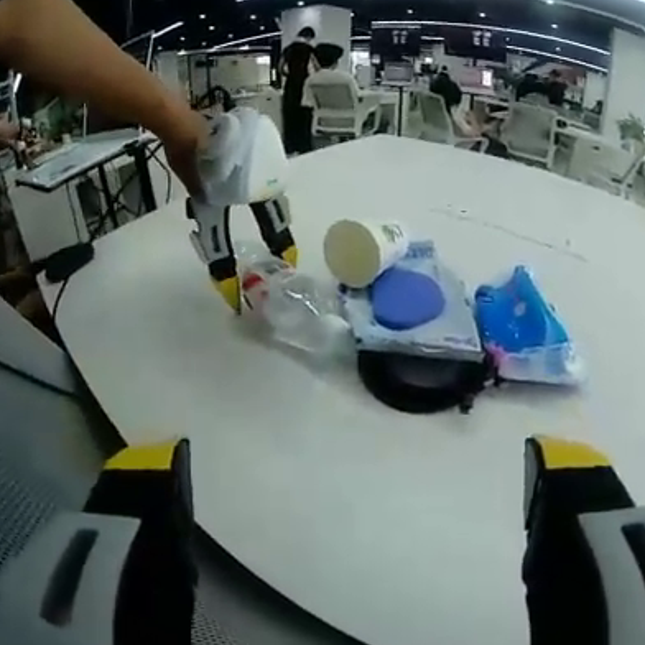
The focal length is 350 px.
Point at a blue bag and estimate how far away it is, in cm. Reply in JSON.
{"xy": [522, 326], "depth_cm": 30.6}
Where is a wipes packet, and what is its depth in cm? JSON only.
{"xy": [412, 310], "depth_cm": 32.5}
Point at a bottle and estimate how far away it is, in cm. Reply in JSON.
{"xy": [292, 310], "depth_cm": 30.7}
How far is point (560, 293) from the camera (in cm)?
39.9
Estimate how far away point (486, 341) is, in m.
0.30
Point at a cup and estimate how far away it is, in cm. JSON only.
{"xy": [366, 252], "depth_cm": 34.4}
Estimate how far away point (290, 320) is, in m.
0.31
